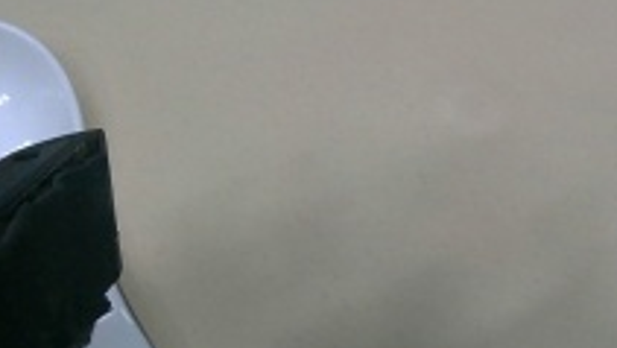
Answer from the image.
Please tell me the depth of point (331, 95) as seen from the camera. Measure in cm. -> 20.1 centimetres or so.
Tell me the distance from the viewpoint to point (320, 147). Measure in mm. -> 191 millimetres, roughly.
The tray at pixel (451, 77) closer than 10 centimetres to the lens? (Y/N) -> N
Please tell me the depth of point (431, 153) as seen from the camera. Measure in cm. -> Approximately 19.2 centimetres.
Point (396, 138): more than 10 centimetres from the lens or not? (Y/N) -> Y
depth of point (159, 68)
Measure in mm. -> 202 millimetres.
